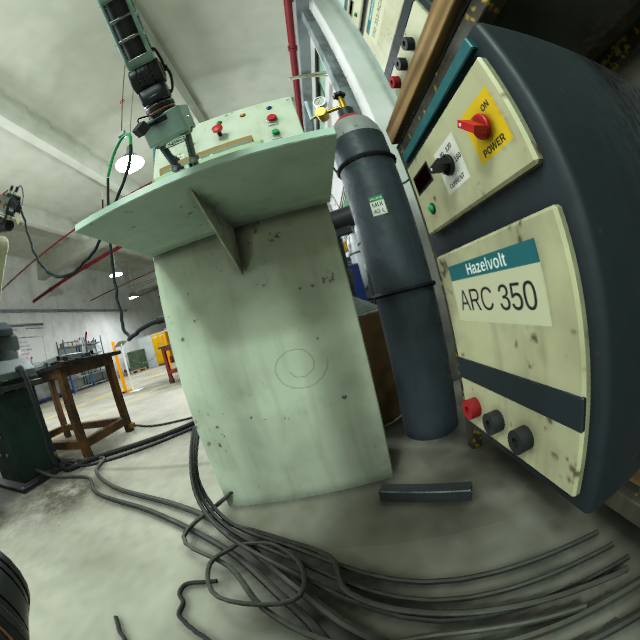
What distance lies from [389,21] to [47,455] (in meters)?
2.628

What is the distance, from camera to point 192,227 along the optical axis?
0.670 m

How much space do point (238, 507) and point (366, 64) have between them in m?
2.476

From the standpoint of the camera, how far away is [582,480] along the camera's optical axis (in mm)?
209

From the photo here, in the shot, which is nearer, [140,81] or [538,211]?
[538,211]

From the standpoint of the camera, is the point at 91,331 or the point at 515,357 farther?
the point at 91,331

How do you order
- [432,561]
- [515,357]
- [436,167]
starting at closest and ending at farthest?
[515,357] → [436,167] → [432,561]

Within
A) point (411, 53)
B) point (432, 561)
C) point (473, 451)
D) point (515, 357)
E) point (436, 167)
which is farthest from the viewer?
point (473, 451)

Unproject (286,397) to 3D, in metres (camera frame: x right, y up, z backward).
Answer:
(-0.093, -0.216, -0.786)

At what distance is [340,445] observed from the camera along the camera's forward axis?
790 millimetres

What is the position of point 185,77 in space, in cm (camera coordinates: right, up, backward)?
(-225.1, 405.9, -329.3)

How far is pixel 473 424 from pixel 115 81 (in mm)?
5778

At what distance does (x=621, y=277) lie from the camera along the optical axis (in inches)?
7.02

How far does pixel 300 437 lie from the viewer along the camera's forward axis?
31.07 inches

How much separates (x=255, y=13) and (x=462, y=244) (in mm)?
4827

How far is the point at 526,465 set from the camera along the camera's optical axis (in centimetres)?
33.9

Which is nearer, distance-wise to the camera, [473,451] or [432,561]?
[432,561]

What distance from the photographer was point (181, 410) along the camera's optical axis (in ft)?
7.732

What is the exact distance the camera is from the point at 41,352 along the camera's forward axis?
255.57 inches

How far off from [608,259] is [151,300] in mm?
17924

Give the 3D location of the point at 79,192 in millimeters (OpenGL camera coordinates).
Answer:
(-5954, 3156, -4961)

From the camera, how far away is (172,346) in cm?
78.3

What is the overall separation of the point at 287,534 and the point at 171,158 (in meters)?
0.949
